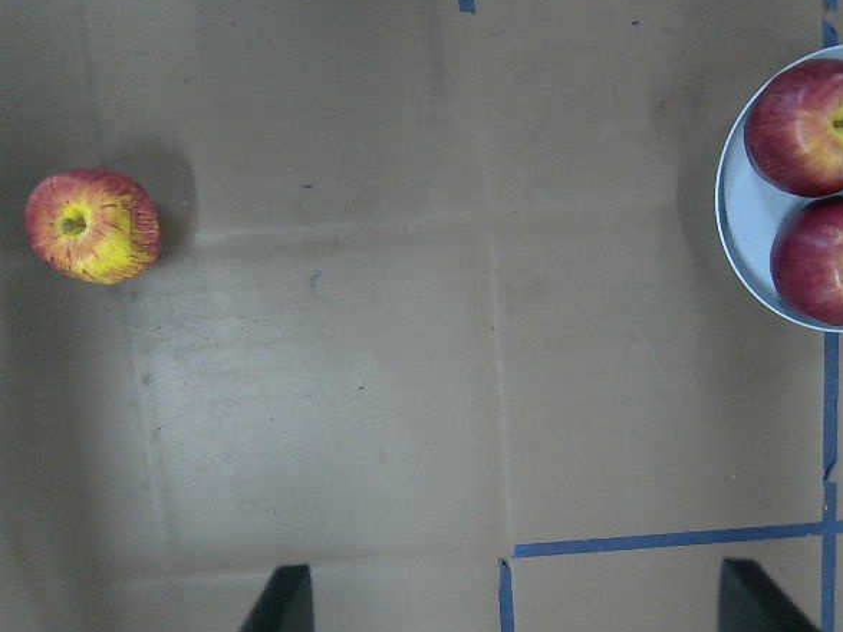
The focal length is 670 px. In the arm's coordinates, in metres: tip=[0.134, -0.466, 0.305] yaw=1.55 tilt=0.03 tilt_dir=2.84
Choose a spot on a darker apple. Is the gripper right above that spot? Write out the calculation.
Darker apple: pixel (819, 132)
Going straight down, the gripper lands at: (480, 390)
Error right in the picture ≈ 0.192 m
Error up in the picture ≈ 0.152 m
Picture right, in the arm's axes = (cos(yaw), sin(yaw)) = (cos(1.55), sin(1.55)) = (0.021, 1.000)
Picture up, in the arm's axes = (-sin(yaw), cos(yaw)) = (-1.000, 0.021)
Move = error right × picture right + error up × picture up = 0.192 × (0.021, 1.000) + 0.152 × (-1.000, 0.021) = (-0.148, 0.195) m
New position = tip + move = (0.134, -0.466) + (-0.148, 0.195) = (-0.014, -0.271) m
Distance to move = √((-0.148)² + 0.195²) = 0.245 m
Lined up (within 0.02 m)? 0.245 ≥ 0.02, so no
